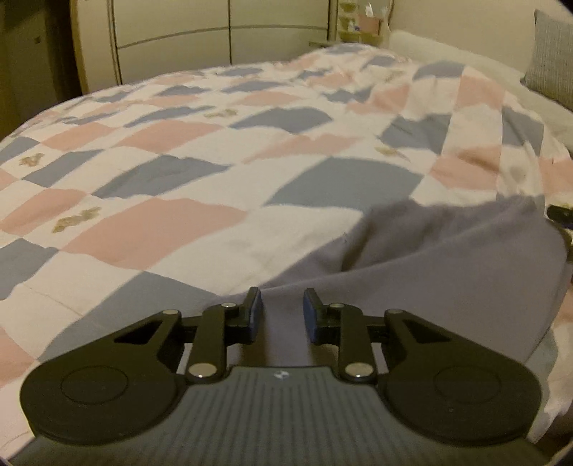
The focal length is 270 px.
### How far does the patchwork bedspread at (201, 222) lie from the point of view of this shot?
Approximately 266 millimetres

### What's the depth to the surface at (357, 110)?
Approximately 544 millimetres

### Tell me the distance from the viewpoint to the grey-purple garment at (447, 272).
Approximately 194 millimetres

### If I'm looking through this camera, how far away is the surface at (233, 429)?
Approximately 42 millimetres

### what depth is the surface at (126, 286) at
Approximately 194 millimetres

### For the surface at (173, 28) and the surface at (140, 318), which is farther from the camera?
The surface at (173, 28)

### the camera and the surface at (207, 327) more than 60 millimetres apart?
Yes

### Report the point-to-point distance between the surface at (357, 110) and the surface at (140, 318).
Approximately 568 millimetres

